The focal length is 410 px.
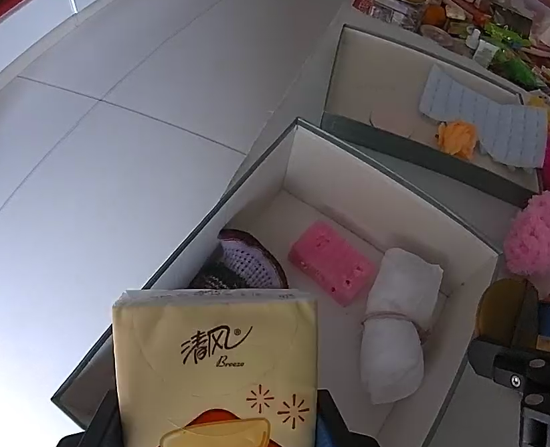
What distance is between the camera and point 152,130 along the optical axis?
1.166 m

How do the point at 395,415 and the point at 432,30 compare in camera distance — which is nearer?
the point at 395,415

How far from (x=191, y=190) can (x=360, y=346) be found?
0.807 metres

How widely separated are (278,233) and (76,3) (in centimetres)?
156.4

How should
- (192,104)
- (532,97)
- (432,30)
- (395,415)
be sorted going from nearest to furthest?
(395,415) < (532,97) < (432,30) < (192,104)

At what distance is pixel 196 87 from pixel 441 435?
122.2 centimetres

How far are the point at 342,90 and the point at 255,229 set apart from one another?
0.243 m

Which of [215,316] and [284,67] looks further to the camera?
[284,67]

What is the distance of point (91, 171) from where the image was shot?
3.504ft

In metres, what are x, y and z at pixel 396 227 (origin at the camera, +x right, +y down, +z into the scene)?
(0.110, 0.001, 0.363)

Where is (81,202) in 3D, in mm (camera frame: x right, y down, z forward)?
(-507, -69, 1013)

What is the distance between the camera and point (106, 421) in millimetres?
84

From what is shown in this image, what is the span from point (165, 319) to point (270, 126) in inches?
15.27

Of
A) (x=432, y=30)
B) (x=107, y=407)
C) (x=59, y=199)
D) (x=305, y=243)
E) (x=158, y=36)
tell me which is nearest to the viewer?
(x=107, y=407)

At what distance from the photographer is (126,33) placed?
1440 millimetres

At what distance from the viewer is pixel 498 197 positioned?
0.461 meters

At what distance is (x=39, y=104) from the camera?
1.199m

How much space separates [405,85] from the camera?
537mm

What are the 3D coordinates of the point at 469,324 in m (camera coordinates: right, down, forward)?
(0.145, 0.068, 0.275)

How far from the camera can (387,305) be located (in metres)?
0.315

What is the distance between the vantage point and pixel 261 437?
91 mm

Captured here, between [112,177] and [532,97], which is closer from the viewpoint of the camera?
[532,97]

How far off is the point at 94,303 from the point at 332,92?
2.314ft
